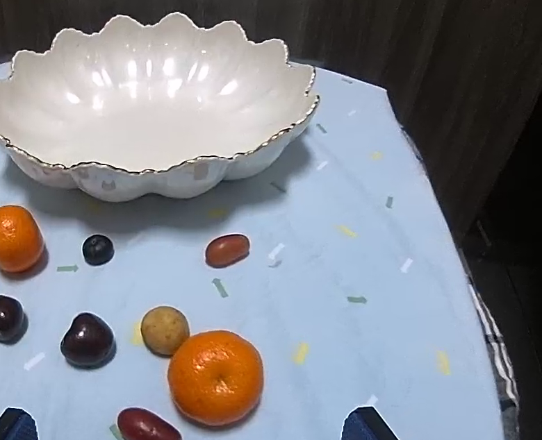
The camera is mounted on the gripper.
[request] How far into the scene is the white scalloped bowl seen at (149, 121), counting from the camera? In meters, please. Digits only.
[reply] 0.386
[request] What's the camera depth reading for the red fruit seen at (150, 430)? In meters, please. Digits only.
[reply] 0.179
[request] Give the depth of point (17, 360) relative to the camera. In meters, please. Digits only.
[reply] 0.203
[request] Which of the two, point (424, 40) or point (225, 197), is further from the camera?
[reply] point (424, 40)
[request] is point (78, 64) nearer to camera compared to point (314, 96)
(yes/no)
[reply] no
[request] Based on this photo, what's the distance between point (78, 64) and the red fruit seen at (150, 430)? In meters, please. Digits only.
[reply] 0.376
[request] How far into the scene is point (324, 155), counting from the camera? In meters, please. Digits only.
[reply] 0.388
